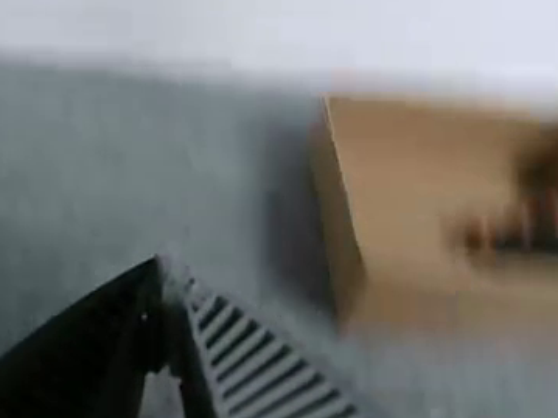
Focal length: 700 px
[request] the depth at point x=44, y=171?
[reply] 0.388 m.
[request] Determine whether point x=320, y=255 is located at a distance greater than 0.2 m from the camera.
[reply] Yep.
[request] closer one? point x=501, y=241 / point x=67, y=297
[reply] Point x=67, y=297.
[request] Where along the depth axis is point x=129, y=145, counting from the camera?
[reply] 0.421 m.
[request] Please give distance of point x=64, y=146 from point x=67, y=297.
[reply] 0.119 m.
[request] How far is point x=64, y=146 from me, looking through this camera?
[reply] 0.408 m.
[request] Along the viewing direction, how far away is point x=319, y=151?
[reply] 0.416 m.
